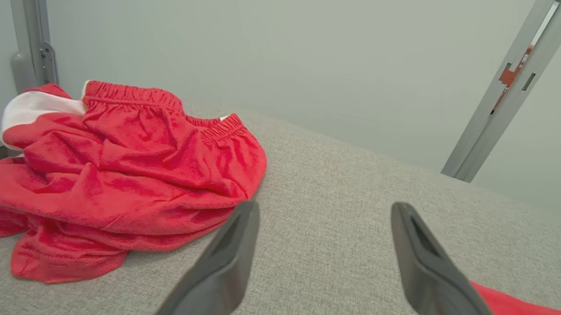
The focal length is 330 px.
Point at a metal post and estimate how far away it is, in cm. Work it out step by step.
Position in the image: (519, 76)
Edges: (505, 55), (541, 75)
Size in pixels = sqrt((541 - 505)^2 + (75 - 55)^2) = 41 px
True size ≈ 8.1 cm
Distance from the camera = focal length * true size / size in pixels = 330 * 8.1 / 41 = 65.2 cm
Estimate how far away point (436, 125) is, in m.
0.705
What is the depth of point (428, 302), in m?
0.076
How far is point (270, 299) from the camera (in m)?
0.210
